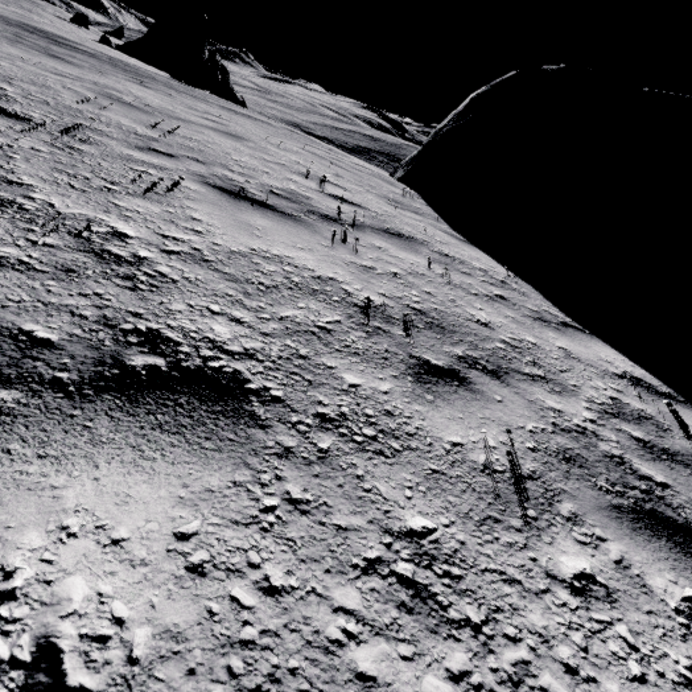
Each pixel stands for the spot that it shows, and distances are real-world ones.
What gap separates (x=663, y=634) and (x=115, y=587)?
155 centimetres

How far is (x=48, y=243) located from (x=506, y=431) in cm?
225

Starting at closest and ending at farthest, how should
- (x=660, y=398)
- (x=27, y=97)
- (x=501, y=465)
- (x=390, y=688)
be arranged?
1. (x=390, y=688)
2. (x=501, y=465)
3. (x=660, y=398)
4. (x=27, y=97)

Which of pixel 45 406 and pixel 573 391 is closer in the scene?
pixel 45 406

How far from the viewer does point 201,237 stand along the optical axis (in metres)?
2.71

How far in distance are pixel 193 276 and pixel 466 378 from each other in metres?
1.56

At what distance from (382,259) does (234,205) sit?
1.40 meters

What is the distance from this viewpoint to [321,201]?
5.21 meters

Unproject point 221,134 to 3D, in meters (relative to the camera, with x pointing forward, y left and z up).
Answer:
(6.96, 2.07, 3.51)

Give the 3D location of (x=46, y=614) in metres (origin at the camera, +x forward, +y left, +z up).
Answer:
(0.78, 0.55, -0.50)

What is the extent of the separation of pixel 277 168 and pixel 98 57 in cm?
1061

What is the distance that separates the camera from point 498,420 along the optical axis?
208 cm

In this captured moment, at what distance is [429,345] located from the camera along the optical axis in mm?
2547

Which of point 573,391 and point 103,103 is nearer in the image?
point 573,391

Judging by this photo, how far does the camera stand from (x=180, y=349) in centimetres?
162

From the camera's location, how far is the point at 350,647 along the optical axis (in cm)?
93

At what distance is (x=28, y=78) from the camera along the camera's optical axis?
18.2 ft

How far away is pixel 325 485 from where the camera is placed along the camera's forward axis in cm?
132

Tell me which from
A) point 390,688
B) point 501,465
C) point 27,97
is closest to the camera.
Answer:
point 390,688

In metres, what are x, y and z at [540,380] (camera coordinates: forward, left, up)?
(2.72, -1.25, -0.22)

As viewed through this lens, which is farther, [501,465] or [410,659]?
[501,465]

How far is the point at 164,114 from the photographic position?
675 cm

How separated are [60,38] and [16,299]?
17989mm
